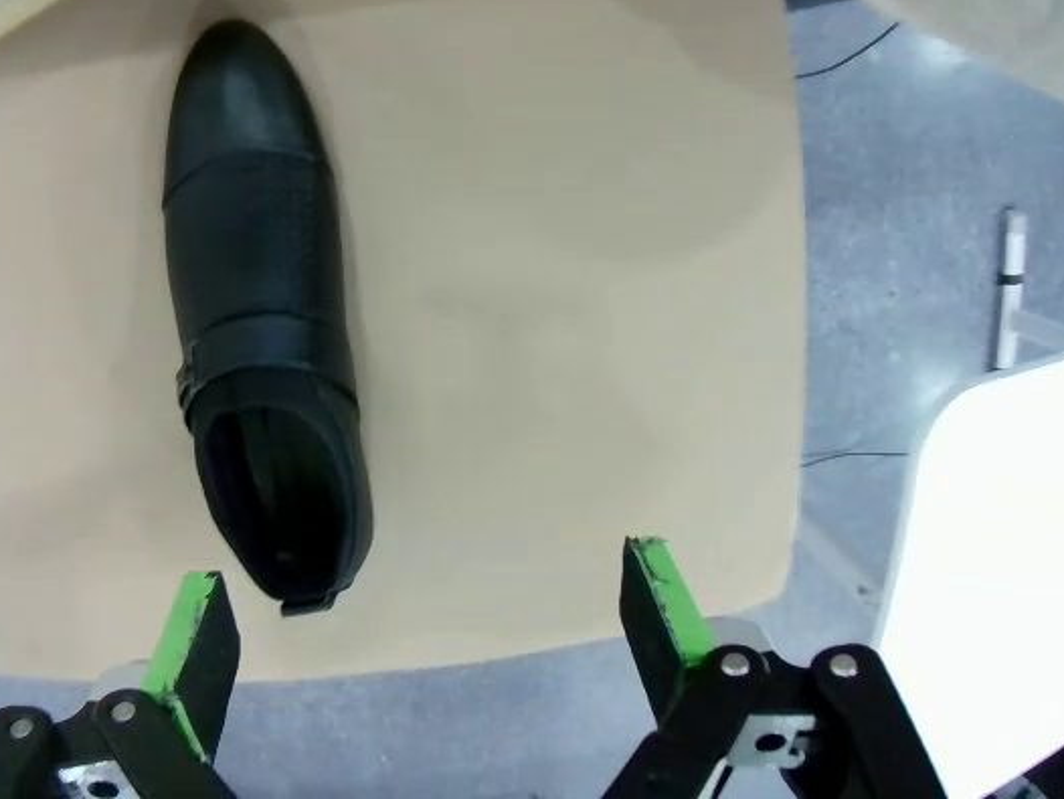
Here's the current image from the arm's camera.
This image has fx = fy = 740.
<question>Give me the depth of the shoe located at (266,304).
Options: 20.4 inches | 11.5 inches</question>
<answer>11.5 inches</answer>
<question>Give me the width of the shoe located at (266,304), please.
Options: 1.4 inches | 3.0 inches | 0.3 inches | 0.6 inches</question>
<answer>3.0 inches</answer>
